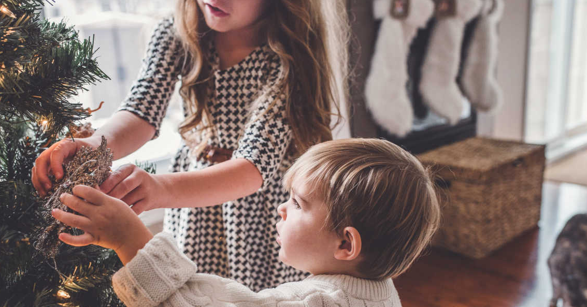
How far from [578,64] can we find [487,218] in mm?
3056

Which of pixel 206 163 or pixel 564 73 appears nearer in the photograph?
pixel 206 163

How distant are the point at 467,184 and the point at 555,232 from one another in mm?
705

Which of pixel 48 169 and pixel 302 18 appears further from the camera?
pixel 302 18

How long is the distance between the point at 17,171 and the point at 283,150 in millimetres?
420

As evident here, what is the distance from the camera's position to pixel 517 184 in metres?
2.26

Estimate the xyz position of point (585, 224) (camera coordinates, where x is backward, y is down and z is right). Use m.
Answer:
(-1.74, 0.26, 1.07)

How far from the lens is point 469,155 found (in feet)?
7.59

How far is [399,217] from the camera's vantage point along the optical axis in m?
0.65

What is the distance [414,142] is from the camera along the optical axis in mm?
2386

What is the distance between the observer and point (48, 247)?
535mm

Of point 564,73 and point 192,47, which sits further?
point 564,73

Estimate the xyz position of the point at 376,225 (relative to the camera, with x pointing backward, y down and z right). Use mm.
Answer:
(-648, 99, 113)

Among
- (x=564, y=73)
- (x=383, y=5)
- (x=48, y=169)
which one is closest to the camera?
(x=48, y=169)

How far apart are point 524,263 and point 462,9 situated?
1253 millimetres

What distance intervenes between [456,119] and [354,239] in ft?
6.53

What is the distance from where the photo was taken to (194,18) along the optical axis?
38.4 inches

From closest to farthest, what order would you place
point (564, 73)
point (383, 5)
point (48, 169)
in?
point (48, 169), point (383, 5), point (564, 73)

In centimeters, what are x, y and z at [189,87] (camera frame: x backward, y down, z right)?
(-98, -14, -21)

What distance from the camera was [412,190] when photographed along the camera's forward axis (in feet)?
2.18

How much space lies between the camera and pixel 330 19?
3.62 feet

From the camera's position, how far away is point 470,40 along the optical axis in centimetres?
266

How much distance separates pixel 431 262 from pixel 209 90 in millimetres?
1520
